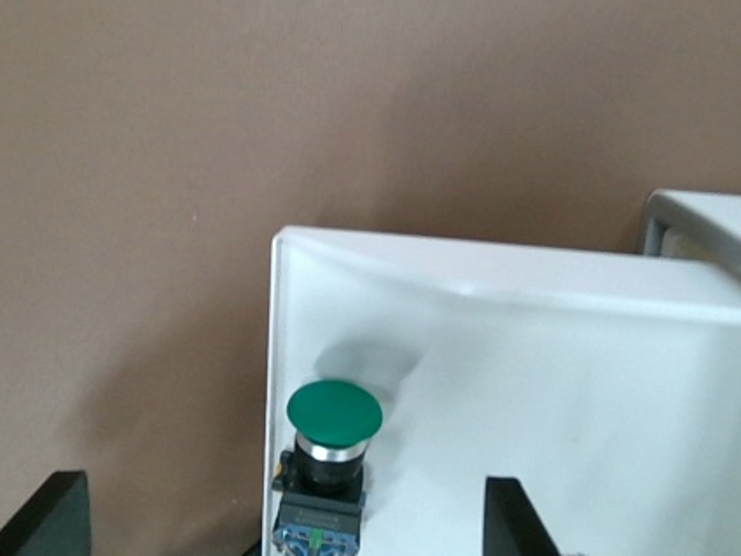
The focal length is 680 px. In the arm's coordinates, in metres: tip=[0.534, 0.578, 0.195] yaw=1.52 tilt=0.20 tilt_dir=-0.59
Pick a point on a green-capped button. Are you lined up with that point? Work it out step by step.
Green-capped button: at (334, 411)
Going straight down, the gripper lands at: (336, 312)
Gap right in the picture: about 0.000 m
Gap up in the picture: about -0.037 m
Picture right, in the arm's axes = (cos(yaw), sin(yaw)) = (cos(1.52), sin(1.52)) = (0.051, 0.999)
Picture up, in the arm's axes = (-sin(yaw), cos(yaw)) = (-0.999, 0.051)
Move = gap right * picture right + gap up * picture up = 0.000 * (0.051, 0.999) + (-0.037) * (-0.999, 0.051) = (0.037, -0.002) m
Goal = tip + move = (0.534, 0.578) + (0.037, -0.002) = (0.571, 0.576) m
Distance to move = sqrt(0.037^2 + (-0.002)^2) = 0.037 m
Lined up (within 0.02 m)? 0.037 >= 0.02, so no
